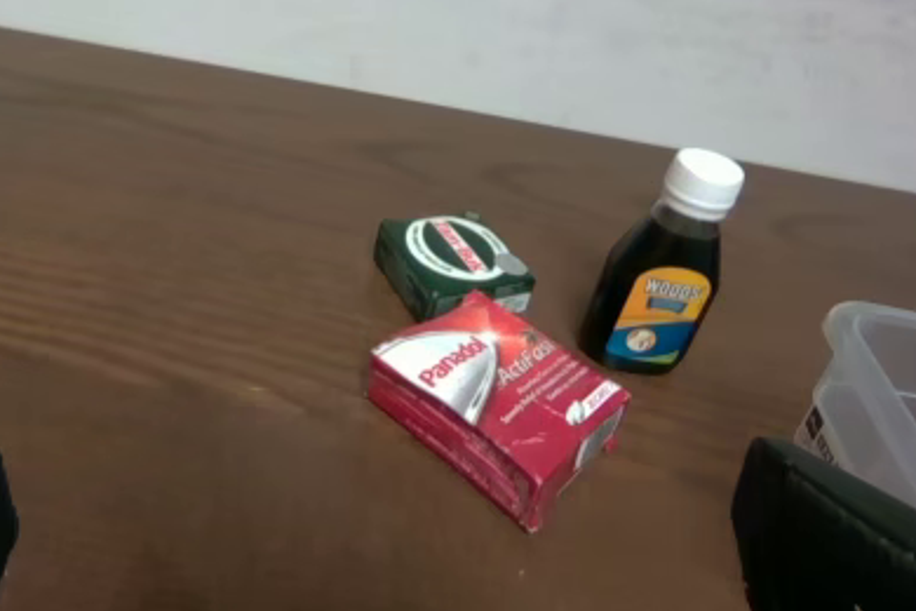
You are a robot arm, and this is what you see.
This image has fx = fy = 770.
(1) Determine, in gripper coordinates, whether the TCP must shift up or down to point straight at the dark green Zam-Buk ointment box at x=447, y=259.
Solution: down
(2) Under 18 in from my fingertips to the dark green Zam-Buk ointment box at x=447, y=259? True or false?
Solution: true
